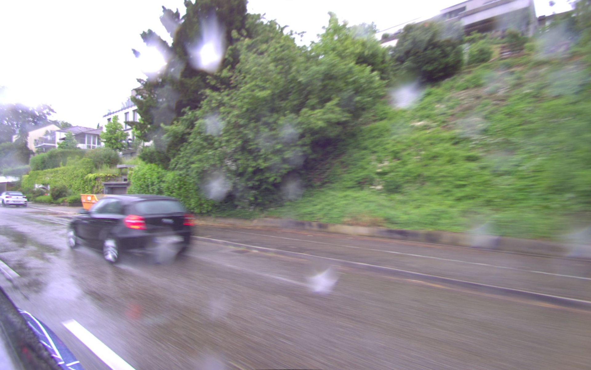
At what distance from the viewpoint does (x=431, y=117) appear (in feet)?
48.3

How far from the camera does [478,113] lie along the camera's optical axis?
43.8 feet

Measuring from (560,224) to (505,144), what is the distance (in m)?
5.25

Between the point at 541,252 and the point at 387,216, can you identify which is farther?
the point at 387,216

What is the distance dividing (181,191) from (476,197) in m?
12.2

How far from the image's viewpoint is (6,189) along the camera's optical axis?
47.2 meters

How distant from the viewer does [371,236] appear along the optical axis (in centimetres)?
923

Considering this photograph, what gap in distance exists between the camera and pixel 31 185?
44489 mm

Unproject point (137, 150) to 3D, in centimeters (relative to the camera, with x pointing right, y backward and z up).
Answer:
(-1846, -3694, 392)

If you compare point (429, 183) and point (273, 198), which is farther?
point (273, 198)

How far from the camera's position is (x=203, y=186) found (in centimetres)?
1300

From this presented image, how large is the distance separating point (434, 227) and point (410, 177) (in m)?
3.98

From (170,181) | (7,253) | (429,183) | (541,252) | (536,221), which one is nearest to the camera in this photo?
(541,252)

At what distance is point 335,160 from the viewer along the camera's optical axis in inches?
621

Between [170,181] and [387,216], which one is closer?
[387,216]

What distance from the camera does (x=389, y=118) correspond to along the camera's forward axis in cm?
1637

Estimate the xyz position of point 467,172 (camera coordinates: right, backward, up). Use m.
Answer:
(5.95, -10.35, 0.38)

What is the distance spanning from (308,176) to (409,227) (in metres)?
7.44

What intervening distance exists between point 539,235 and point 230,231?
9.26 metres

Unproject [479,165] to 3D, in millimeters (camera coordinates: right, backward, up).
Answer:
(6405, -10450, 609)

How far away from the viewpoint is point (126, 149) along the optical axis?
40948 millimetres

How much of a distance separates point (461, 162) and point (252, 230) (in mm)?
8283

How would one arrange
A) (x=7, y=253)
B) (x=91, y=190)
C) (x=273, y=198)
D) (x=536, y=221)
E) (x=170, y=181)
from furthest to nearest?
(x=91, y=190) > (x=170, y=181) > (x=273, y=198) > (x=7, y=253) > (x=536, y=221)
